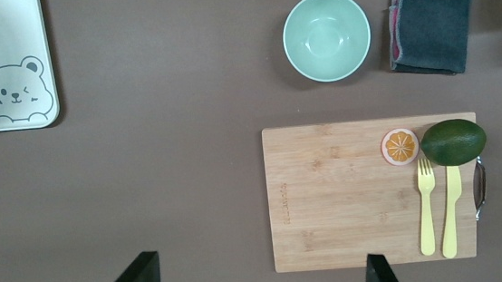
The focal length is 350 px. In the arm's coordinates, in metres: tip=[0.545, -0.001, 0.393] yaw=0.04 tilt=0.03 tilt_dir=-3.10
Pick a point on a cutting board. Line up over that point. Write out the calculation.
Cutting board: at (342, 205)
Going straight down, the gripper lands at: (287, 144)
Offset right in the picture ≈ 0.087 m
Offset up in the picture ≈ -0.100 m
Picture right, in the arm's axes = (cos(yaw), sin(yaw)) = (cos(0.04), sin(0.04)) = (0.999, 0.040)
Picture up, in the arm's axes = (-sin(yaw), cos(yaw)) = (-0.040, 0.999)
Move = offset right · picture right + offset up · picture up = 0.087 · (0.999, 0.040) + (-0.100) · (-0.040, 0.999) = (0.091, -0.096) m
Goal = tip + move = (0.545, -0.001) + (0.091, -0.096) = (0.636, -0.097) m
Length of the move = √(0.091² + (-0.096)²) = 0.132 m
Lined up before moving (within 0.02 m)? 0.132 ≥ 0.02, so no
